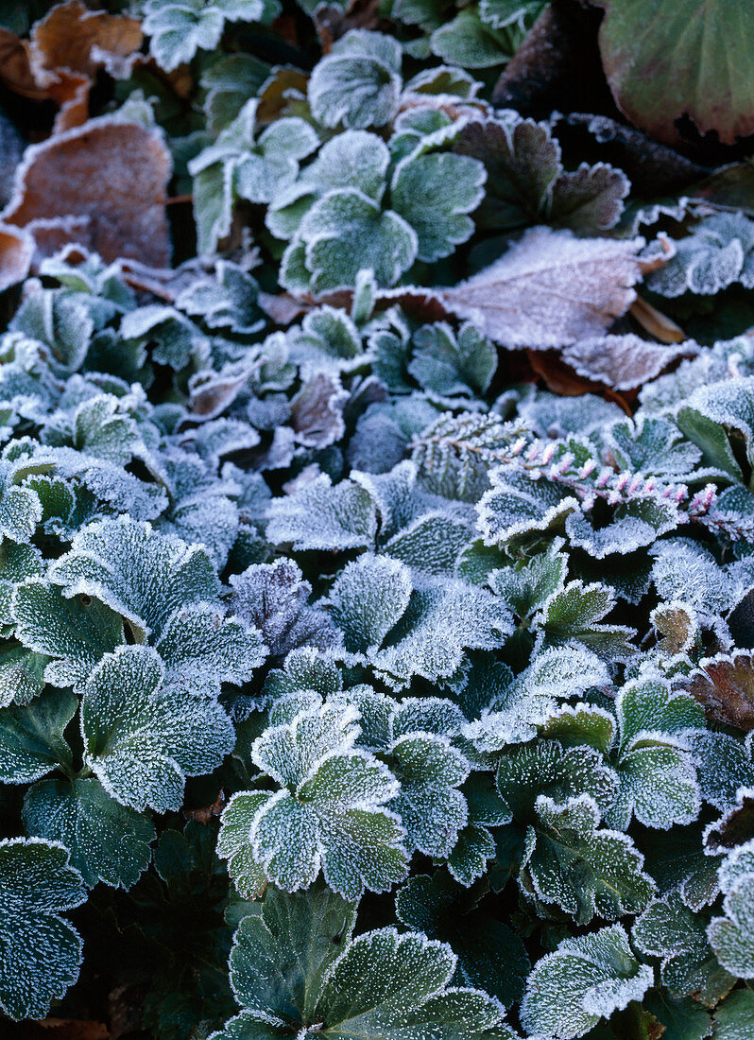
How far away does the trifoliate leaf near (317, 811) sit from the point where this was shot? Answer in millimetres. Use a full sentence.
From the lens, the trifoliate leaf near (317, 811) is about 241mm away.
Quick check: width of the trifoliate leaf near (317, 811)? Answer in millimetres. Use a full sentence.
The real-world width of the trifoliate leaf near (317, 811) is close to 35mm.
